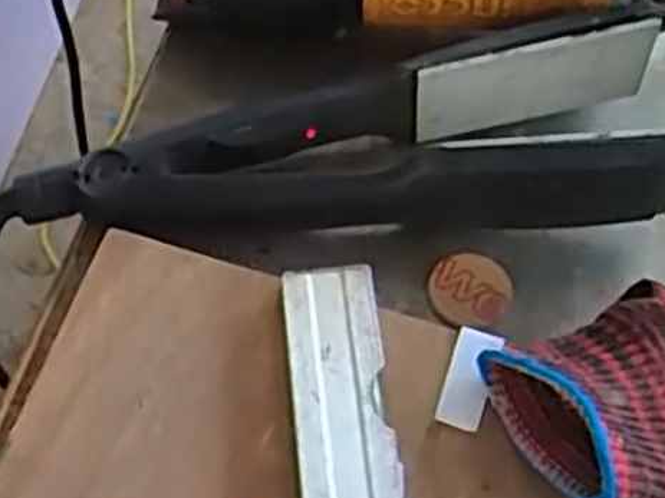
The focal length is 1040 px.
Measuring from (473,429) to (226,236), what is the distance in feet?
0.418

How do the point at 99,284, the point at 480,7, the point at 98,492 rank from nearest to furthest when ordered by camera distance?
the point at 98,492, the point at 99,284, the point at 480,7

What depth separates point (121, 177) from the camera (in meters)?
0.419

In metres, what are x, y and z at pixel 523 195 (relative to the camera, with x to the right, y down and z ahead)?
(0.075, -0.021, 0.416)

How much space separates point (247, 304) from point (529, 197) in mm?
120

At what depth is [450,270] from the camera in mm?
432

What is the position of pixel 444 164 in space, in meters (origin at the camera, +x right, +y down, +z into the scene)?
(0.043, -0.033, 0.404)

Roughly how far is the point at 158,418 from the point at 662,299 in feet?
0.621

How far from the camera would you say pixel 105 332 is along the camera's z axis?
15.43 inches

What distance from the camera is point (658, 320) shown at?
1.270 ft

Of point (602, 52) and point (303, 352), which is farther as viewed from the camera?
point (602, 52)

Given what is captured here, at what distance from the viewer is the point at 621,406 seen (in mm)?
366

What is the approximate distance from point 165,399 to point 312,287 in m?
0.068

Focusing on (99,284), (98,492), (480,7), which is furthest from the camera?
(480,7)

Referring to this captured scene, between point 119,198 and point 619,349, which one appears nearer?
point 619,349

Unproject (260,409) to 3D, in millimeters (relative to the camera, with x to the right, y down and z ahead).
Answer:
(-26, 58, 379)

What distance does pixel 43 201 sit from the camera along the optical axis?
423 millimetres

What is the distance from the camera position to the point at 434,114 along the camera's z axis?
0.443 meters

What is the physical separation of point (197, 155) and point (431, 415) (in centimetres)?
14.3

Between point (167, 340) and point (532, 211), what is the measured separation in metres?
0.156

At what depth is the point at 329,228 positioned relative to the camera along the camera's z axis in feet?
1.426

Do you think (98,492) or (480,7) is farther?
(480,7)

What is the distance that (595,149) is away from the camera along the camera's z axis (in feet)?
1.305
